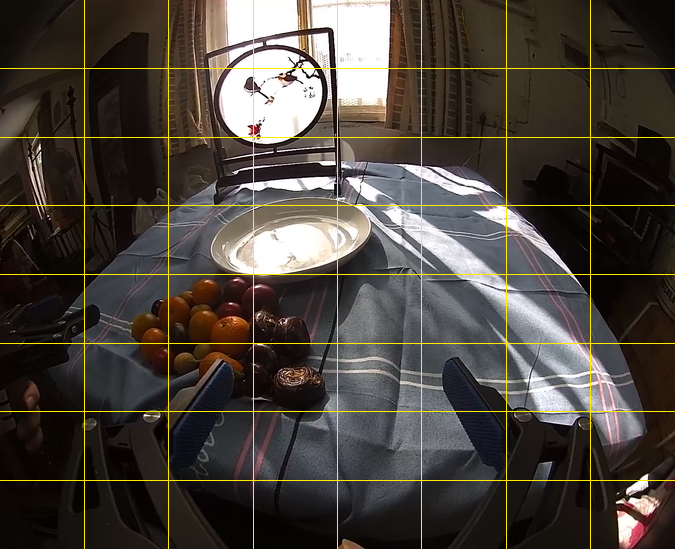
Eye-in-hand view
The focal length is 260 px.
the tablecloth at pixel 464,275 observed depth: 34 centimetres
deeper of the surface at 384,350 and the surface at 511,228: the surface at 511,228
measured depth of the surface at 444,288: 32 centimetres
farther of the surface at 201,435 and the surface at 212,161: the surface at 212,161
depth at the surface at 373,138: 117 centimetres
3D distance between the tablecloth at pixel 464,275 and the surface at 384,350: 19 centimetres
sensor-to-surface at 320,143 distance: 124 centimetres
